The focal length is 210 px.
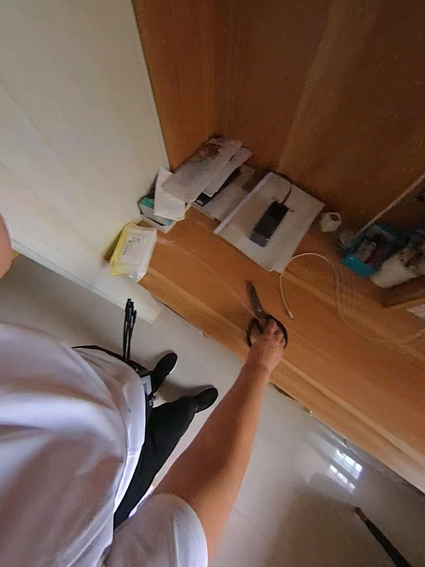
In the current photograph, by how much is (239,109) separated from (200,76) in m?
0.137

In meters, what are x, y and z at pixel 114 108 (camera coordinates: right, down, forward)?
(-0.199, -0.354, 0.429)

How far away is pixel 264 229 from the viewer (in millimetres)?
620

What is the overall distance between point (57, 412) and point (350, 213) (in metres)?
0.805

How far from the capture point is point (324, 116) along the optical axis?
22.34 inches

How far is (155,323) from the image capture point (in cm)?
135.9

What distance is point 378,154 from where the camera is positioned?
565 millimetres

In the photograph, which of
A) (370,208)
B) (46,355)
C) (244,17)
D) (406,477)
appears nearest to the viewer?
(46,355)

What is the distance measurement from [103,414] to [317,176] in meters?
0.788

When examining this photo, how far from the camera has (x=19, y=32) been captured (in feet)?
0.935

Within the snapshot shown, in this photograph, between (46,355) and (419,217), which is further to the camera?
(419,217)

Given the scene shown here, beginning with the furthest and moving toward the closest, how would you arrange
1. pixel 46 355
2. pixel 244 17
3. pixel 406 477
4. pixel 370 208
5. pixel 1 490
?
1. pixel 370 208
2. pixel 406 477
3. pixel 244 17
4. pixel 46 355
5. pixel 1 490

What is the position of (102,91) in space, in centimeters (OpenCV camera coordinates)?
(-20.3, -35.6, 39.2)

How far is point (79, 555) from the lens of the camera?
0.432ft

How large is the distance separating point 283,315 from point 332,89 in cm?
57.4

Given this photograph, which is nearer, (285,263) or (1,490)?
(1,490)

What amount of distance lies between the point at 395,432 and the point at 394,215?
21.85 inches

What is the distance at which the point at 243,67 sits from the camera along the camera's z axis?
0.457 m

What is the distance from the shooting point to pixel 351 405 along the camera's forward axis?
1.738ft

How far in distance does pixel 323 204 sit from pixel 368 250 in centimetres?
19.8

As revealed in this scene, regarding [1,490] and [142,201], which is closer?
[1,490]

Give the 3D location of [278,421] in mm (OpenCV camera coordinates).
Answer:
(440, 926, 1426)

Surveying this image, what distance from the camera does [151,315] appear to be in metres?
1.288
